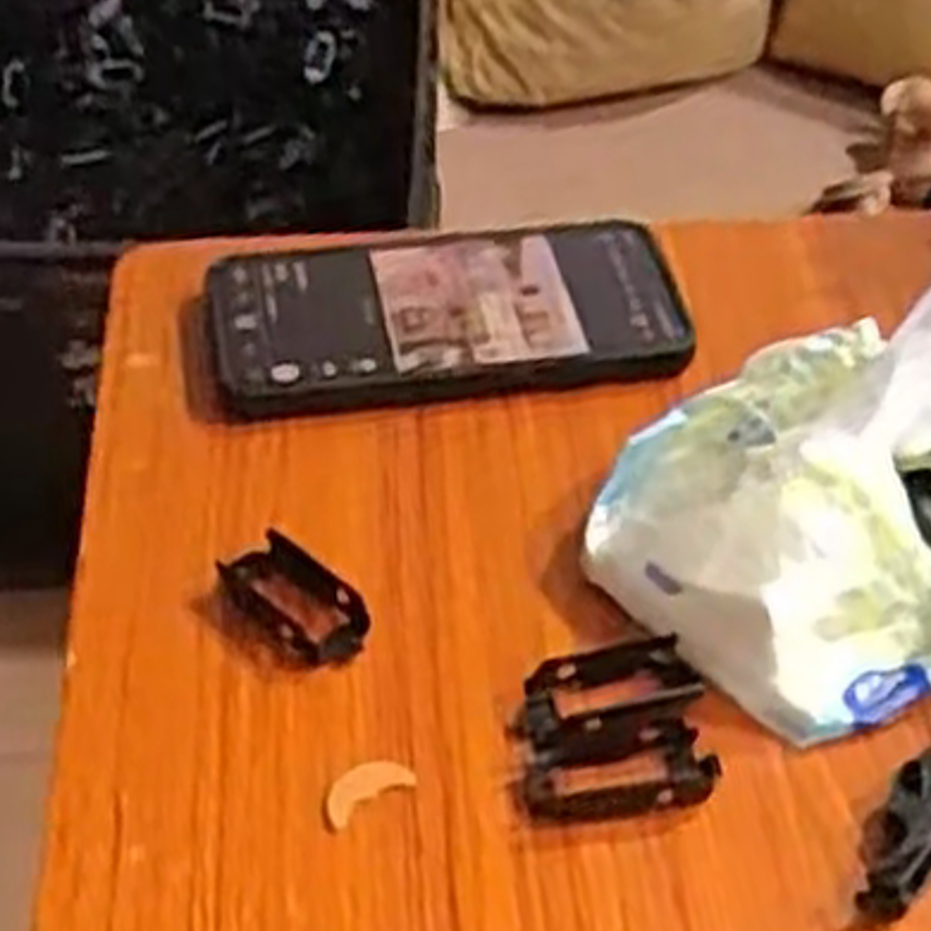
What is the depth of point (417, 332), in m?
0.606
